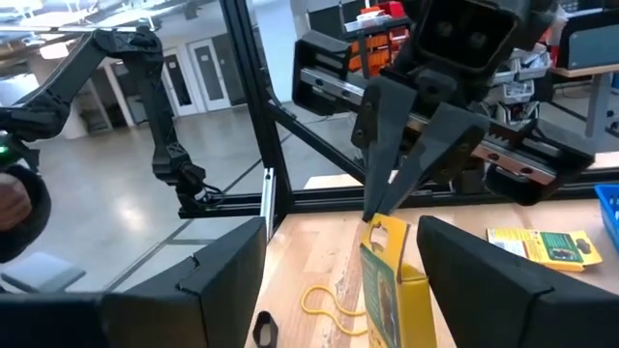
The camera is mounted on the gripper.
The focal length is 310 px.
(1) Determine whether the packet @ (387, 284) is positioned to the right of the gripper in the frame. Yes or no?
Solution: yes
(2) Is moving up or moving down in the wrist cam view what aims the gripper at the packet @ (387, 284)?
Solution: down
